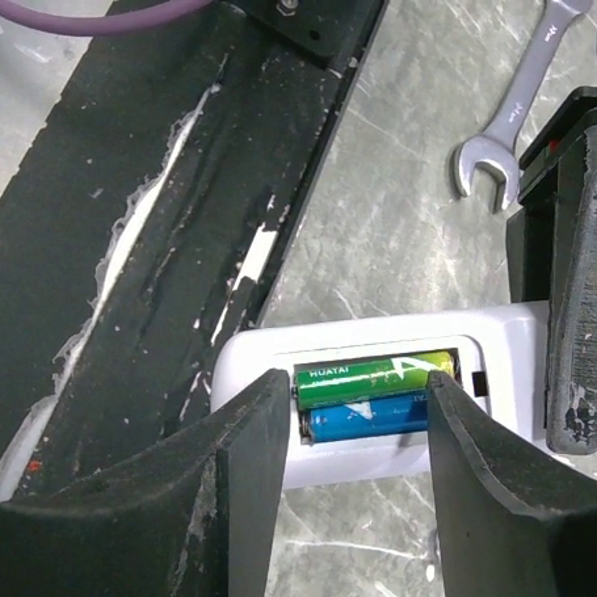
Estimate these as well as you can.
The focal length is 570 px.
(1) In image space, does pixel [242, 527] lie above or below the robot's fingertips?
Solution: below
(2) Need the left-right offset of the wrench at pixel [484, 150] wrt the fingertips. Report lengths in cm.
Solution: right 7.2 centimetres
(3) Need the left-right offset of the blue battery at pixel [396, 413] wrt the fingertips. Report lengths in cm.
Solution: right 1.1 centimetres
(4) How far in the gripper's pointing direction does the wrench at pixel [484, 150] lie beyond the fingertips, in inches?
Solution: around 9.0 inches
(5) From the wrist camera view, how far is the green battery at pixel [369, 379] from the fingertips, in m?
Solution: around 0.004 metres
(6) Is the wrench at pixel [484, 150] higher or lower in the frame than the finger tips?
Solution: higher
